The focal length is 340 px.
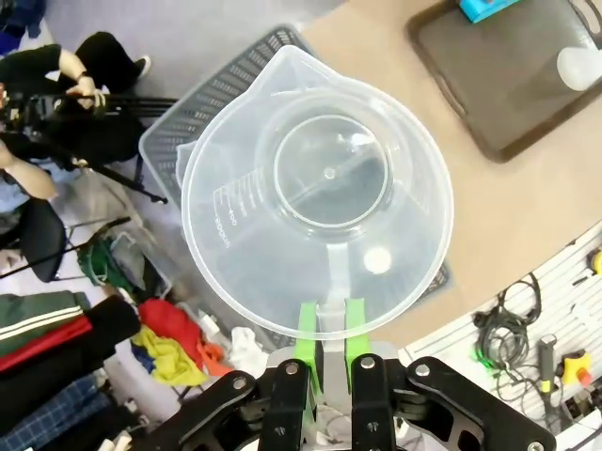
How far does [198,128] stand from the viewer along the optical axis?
58.5cm

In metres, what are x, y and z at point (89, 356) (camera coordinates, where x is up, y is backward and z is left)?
(-0.491, -1.089, 0.833)

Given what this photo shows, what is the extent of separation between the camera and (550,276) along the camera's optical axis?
2.191 ft

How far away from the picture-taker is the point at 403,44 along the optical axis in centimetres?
50.4

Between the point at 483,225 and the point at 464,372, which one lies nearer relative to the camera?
the point at 483,225

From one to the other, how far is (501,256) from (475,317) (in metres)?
0.224

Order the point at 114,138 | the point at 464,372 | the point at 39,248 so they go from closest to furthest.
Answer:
the point at 464,372
the point at 114,138
the point at 39,248

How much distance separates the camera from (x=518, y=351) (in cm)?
69.2

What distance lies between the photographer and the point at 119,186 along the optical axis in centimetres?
170.0

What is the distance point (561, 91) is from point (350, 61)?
0.397m

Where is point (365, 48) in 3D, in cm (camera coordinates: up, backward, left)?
(31.1, -51.8, -10.6)

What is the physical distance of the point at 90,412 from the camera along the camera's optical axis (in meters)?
0.953

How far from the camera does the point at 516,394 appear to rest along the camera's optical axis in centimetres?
71.1

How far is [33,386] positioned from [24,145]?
2.492ft

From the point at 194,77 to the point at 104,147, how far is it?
22.53 inches

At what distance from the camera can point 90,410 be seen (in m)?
0.952

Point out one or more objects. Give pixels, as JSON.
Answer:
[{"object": "measuring beaker", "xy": [320, 188]}]

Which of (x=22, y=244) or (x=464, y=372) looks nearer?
(x=464, y=372)
